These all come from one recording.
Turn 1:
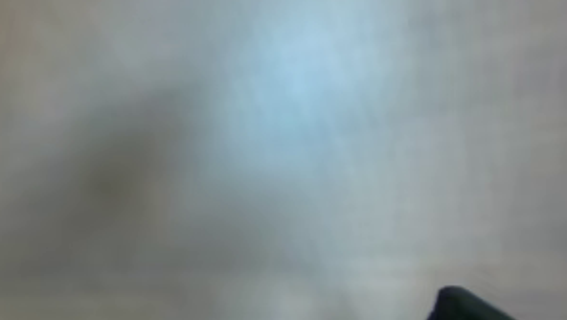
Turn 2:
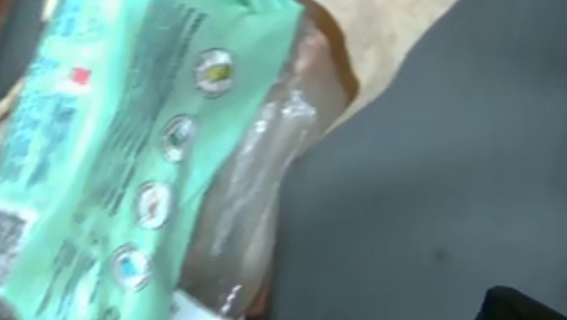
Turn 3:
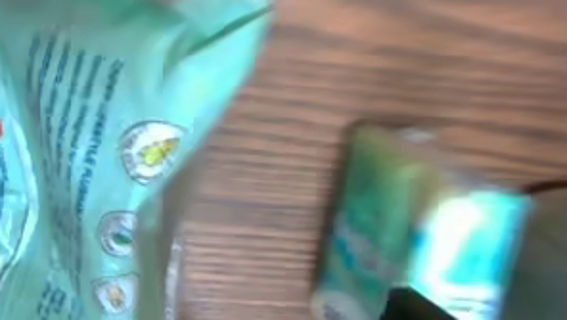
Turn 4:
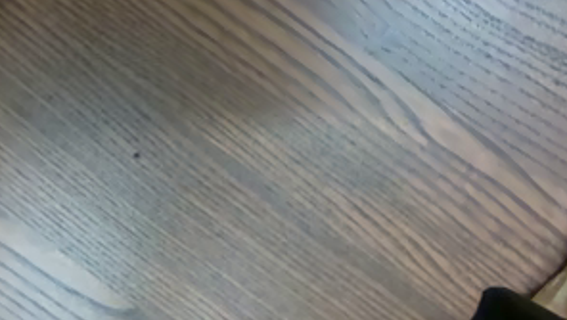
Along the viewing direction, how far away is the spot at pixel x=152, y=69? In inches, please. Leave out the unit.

10.5

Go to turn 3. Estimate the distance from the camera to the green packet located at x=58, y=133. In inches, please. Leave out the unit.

4.3

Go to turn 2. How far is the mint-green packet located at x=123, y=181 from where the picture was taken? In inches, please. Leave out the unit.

6.7

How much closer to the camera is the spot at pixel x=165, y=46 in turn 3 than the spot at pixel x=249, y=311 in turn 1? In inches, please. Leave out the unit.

8.4

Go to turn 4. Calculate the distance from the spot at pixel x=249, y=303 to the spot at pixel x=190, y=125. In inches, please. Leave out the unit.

3.6

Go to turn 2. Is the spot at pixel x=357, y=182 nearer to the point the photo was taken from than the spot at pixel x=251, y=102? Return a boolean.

False

